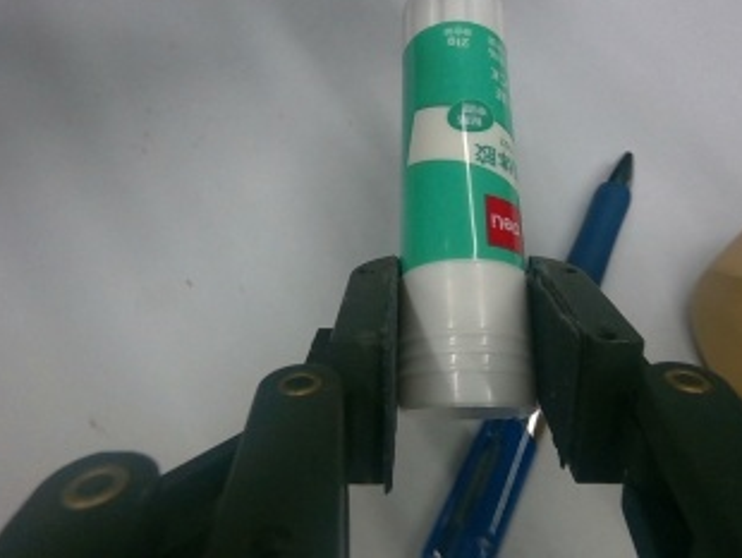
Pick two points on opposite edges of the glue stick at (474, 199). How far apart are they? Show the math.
Real span ≈ 1.9 cm
Edge pixels: (403, 199), (518, 199)
Apparent span = 518 − 403 = 115 px
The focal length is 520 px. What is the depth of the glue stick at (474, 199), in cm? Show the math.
Distance from the camera = focal length × real span / apparent span = 520 × 1.9 / 115 = 8.6 cm
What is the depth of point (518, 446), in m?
0.12
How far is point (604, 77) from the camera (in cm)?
18.2
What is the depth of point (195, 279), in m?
0.15
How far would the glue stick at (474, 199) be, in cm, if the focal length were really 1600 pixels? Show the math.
Distance from the camera = focal length × real span / apparent span = 1600 × 1.9 / 115 = 26.4 cm
